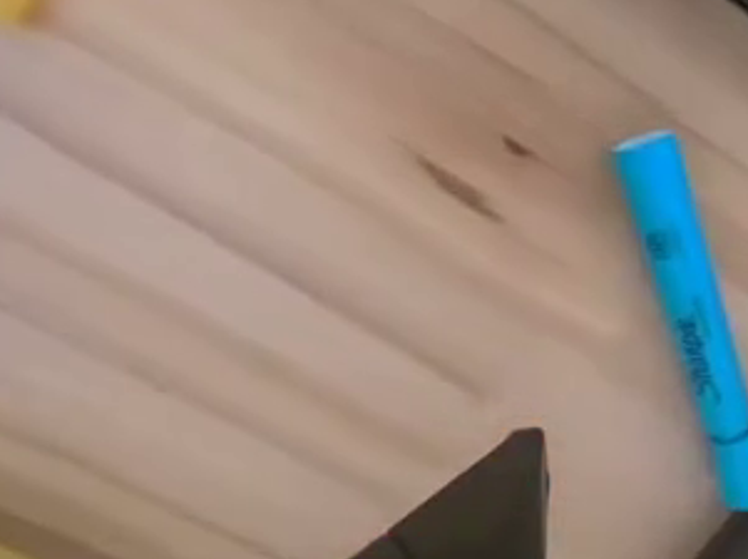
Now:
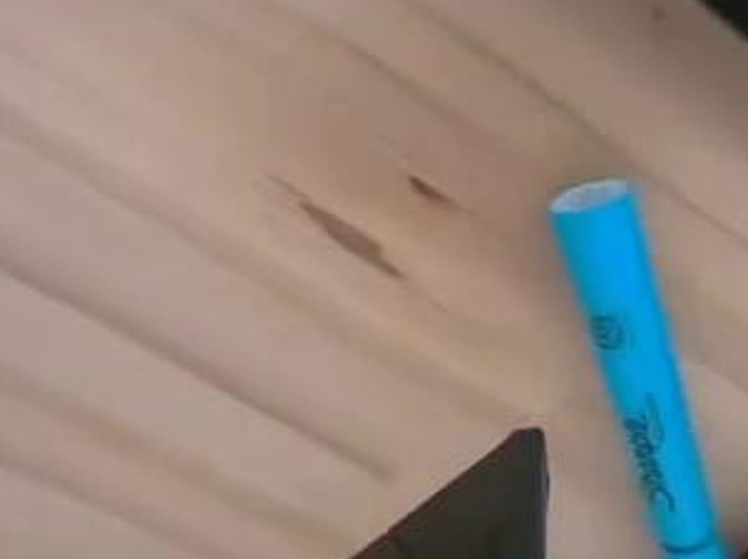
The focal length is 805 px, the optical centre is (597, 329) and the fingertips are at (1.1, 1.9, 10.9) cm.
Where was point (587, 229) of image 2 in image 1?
[642, 163]
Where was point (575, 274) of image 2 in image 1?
[633, 201]
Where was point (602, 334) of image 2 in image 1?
[656, 247]
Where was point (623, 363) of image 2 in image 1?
[674, 271]
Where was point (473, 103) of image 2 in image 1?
[553, 77]
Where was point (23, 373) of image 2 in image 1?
[200, 315]
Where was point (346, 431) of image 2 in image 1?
[451, 356]
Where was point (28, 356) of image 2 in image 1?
[205, 299]
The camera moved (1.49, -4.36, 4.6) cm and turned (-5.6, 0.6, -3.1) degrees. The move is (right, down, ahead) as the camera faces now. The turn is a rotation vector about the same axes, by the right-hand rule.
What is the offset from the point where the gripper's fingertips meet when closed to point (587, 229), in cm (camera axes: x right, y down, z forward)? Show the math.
Same point in image 1: (642, 163)
Lens distortion: small
Corrected for the turn = (642, 163) rotated by (5.6, -0.6, 3.1) degrees = (646, 82)
Shift in y = 82 − 229 = -147 px
Pixels from centre = 82 − 329 = -247 px
Depth = (focal length × move down − pixels from centre × move ahead) ÷ shift = (805 × (-4.36) − (-247) × 4.6) ÷ (-147) = (-3509.8 − (-1136.2)) ÷ (-147) = -2373.6 ÷ (-147) = 16.1 cm
Right of the camera = (x − centre x) × depth ÷ focal length = (587 − 597) × 16.1 ÷ 805 = -0.2 cm
Down from the camera = (y − centre y) × depth ÷ focal length = (229 − 329) × 16.1 ÷ 805 = -2.0 cm
From the fingertips = (right, down, depth) − fingertips = (-0.2, -2.0, 16.1) − (1.1, 1.9, 10.9) = (-1.3, -3.9, 5.2) cm
Would closing now pinch that exact spot? no
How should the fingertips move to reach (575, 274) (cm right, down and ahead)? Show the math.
Same point in image 1: (633, 201)
Lens distortion: small
Corrected for the turn = (633, 201) rotated by (5.6, -0.6, 3.1) degrees = (634, 121)
Shift in y = 121 − 274 = -153 px
Pixels from centre = 121 − 329 = -208 px
Depth = (focal length × move down − pixels from centre × move ahead) ÷ shift = (805 × (-4.36) − (-208) × 4.6) ÷ (-153) = (-3509.8 − (-956.8)) ÷ (-153) = -2553 ÷ (-153) = 16.7 cm
Right of the camera = (x − centre x) × depth ÷ focal length = (575 − 597) × 16.7 ÷ 805 = -0.5 cm
Down from the camera = (y − centre y) × depth ÷ focal length = (274 − 329) × 16.7 ÷ 805 = -1.1 cm
From the fingertips = (right, down, depth) − fingertips = (-0.5, -1.1, 16.7) − (1.1, 1.9, 10.9) = (-1.6, -3.0, 5.8) cm
Would closing now pinch that exact spot? no
